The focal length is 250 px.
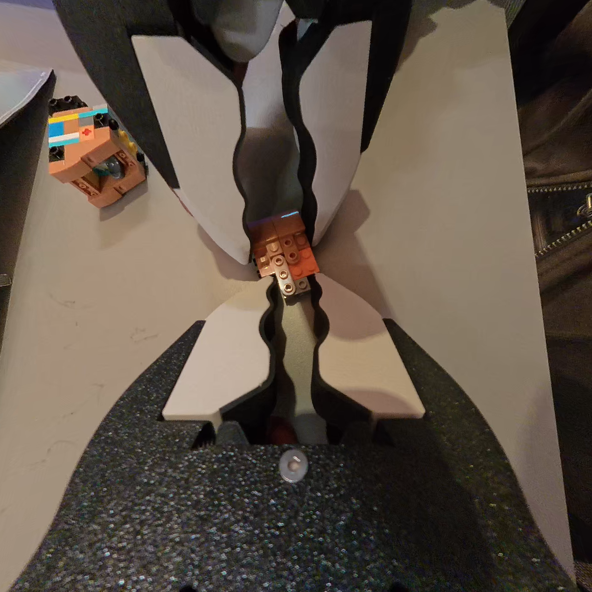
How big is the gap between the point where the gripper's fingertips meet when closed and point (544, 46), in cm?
26.5

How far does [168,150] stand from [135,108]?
1.3 centimetres

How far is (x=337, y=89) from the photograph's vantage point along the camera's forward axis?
0.292ft

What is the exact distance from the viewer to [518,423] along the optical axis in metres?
0.131

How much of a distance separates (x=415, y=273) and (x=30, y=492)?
23.7 centimetres

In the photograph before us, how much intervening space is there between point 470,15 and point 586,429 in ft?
0.993

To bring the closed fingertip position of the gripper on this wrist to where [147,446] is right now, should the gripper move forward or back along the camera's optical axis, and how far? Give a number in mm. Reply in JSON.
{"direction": "back", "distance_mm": 87}

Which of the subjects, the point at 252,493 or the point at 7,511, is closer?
the point at 252,493

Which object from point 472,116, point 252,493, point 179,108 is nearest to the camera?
point 252,493

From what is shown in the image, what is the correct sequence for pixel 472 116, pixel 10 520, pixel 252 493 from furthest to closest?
pixel 472 116 → pixel 10 520 → pixel 252 493

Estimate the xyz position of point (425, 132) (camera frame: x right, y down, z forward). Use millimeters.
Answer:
(90, -113, 172)

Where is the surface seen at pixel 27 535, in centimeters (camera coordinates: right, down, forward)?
(-13.1, 11.7, 12.2)

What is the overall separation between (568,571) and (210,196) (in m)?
0.234

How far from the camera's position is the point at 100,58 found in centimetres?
6.5

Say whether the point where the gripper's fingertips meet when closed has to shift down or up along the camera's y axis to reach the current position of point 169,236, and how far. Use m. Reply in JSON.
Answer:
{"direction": "up", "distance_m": 0.029}

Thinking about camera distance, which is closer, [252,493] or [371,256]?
[252,493]

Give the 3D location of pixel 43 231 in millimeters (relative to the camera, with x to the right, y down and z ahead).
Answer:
(-161, -41, 158)

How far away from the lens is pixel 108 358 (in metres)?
0.141

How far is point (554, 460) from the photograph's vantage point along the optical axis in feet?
0.415

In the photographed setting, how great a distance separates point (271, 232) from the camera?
0.140 metres

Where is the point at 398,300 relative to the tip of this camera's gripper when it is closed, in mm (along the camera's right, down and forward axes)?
(61, 12, 2)

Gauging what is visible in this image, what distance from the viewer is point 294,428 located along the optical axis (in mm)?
132

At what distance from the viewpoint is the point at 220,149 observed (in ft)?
0.293

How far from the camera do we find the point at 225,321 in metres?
0.094

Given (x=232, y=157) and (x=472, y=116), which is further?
(x=472, y=116)

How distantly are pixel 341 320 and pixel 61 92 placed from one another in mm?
264

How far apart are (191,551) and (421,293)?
0.147 metres
